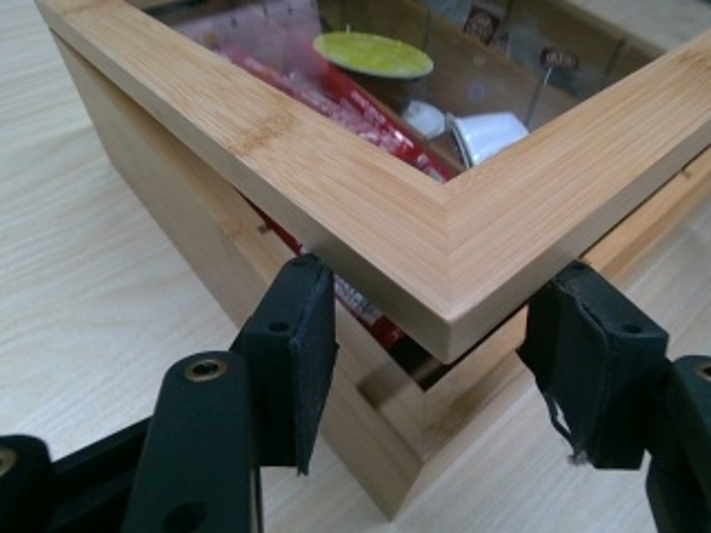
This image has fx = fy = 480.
- foreground pick, the point at column 336, row 474 vs the point at column 567, row 263: the point at column 567, row 263
- less depth (the point at column 496, row 314 vs the point at column 49, row 420): the point at column 496, row 314
- more distant of the point at column 283, row 378 / the point at column 689, row 245: the point at column 689, row 245
- the point at column 218, row 411 distance from viewpoint: 63 mm
- true distance the point at column 567, row 263 to the point at column 689, row 245: 210 mm
